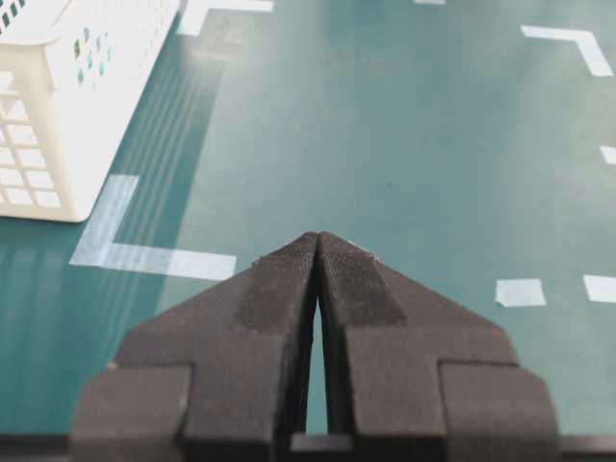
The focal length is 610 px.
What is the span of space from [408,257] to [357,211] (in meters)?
0.044

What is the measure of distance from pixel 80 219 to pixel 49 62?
0.105m

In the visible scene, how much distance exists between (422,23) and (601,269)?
10.87 inches

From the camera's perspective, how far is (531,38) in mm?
521

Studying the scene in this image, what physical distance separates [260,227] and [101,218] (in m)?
0.090

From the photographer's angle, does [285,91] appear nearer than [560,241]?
No

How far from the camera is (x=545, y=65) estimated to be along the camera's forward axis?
49.2 cm

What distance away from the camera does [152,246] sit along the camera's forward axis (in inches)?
13.30

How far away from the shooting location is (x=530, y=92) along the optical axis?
46.5 cm

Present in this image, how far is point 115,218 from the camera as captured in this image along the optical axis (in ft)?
1.149

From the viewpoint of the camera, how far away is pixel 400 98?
44.9 cm

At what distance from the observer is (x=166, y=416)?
0.066 metres

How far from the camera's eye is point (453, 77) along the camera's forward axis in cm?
47.2

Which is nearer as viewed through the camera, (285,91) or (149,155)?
(149,155)

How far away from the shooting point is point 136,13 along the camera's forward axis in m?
0.384

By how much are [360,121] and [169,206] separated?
150 millimetres

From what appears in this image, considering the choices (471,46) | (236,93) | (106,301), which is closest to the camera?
(106,301)

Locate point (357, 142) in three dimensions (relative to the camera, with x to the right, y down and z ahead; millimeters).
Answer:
(41, -56, 411)

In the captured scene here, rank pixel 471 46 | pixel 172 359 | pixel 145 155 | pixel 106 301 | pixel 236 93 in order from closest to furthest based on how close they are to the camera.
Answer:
1. pixel 172 359
2. pixel 106 301
3. pixel 145 155
4. pixel 236 93
5. pixel 471 46

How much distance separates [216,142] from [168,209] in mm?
66

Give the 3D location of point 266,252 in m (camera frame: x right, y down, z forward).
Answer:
(-0.017, 0.014, 0.341)

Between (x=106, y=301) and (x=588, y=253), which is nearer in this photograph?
(x=106, y=301)

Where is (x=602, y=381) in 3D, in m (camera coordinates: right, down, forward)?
(0.149, 0.076, 0.298)
